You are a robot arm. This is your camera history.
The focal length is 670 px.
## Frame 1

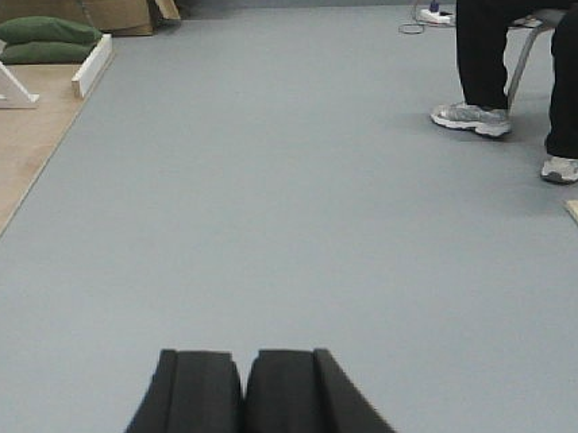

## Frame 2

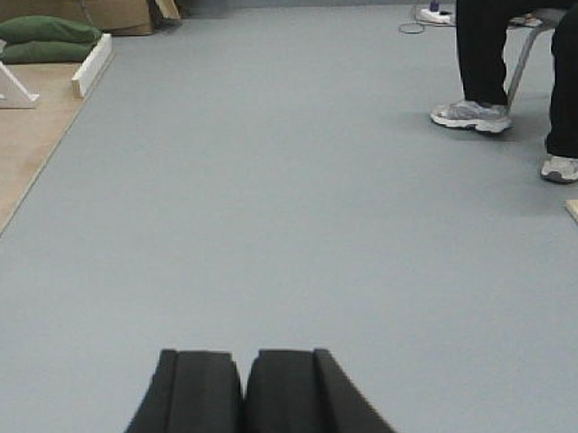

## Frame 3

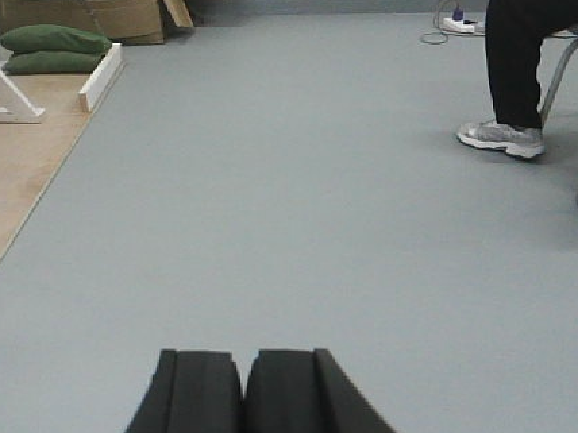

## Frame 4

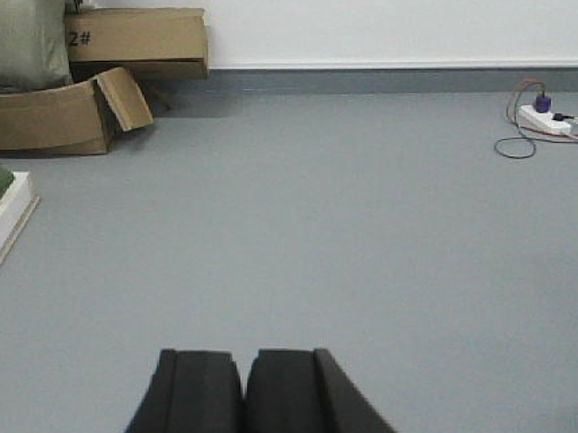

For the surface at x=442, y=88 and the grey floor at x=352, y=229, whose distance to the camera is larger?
The surface at x=442, y=88
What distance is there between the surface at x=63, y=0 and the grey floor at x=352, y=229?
1.25 m
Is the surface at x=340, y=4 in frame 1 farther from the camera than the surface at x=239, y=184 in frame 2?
Yes
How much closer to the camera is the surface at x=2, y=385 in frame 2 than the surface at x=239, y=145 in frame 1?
1.02 m
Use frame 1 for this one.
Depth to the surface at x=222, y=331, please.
1.50 m
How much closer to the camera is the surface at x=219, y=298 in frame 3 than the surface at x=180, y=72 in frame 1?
1.43 m
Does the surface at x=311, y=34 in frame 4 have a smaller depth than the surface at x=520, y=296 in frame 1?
No
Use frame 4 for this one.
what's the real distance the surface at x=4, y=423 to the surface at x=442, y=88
2.10 m
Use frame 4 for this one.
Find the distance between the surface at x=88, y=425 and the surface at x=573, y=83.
2.31 m
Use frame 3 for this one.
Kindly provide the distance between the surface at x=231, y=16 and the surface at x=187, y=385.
3.93 m
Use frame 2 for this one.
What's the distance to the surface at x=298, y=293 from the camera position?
1.63 m
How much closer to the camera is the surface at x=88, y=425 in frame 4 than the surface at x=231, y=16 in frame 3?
2.60 m
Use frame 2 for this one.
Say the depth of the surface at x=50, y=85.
2.81 m
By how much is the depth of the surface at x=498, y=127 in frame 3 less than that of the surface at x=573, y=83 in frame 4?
0.47 m
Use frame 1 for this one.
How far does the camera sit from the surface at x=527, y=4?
2.28 m
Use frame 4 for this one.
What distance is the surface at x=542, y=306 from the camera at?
1.60 m
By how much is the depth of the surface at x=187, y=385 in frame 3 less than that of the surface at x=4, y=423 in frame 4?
1.13 m
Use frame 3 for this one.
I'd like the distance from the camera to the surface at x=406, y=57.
3.22 m
